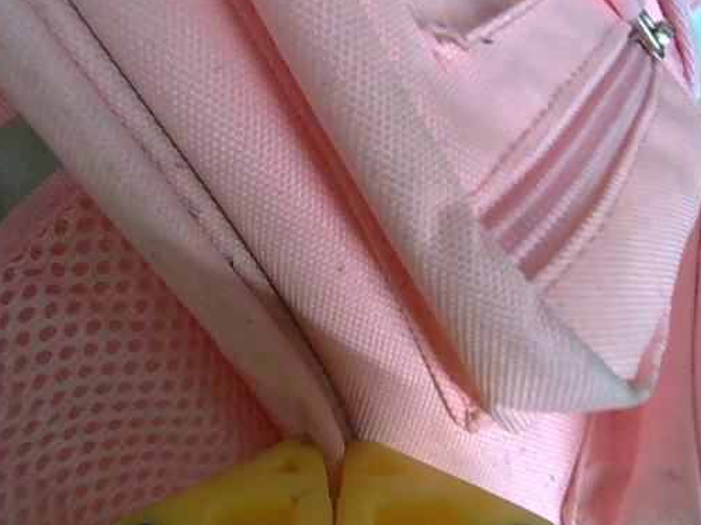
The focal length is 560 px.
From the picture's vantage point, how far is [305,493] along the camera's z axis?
0.071 metres

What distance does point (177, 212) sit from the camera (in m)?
0.079

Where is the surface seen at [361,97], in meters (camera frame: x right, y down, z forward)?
(0.001, -0.022, 0.075)

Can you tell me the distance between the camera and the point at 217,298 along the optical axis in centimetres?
8.2

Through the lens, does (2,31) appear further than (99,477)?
No

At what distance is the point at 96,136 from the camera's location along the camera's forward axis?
2.90 inches

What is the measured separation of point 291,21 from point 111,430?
7.3 cm

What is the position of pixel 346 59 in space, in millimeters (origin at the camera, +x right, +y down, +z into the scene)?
(-1, -27, 74)

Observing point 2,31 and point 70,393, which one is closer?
point 2,31

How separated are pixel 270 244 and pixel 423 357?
2.9 centimetres

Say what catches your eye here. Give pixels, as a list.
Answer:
- student bag [365, 207]

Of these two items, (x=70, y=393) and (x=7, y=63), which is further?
(x=70, y=393)

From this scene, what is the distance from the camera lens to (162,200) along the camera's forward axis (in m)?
0.078

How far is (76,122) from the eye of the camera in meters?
0.073

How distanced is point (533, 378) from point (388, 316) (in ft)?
0.079

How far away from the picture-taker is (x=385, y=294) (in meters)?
0.085

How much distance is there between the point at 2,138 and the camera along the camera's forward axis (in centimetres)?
8.7

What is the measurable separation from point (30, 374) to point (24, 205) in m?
0.028
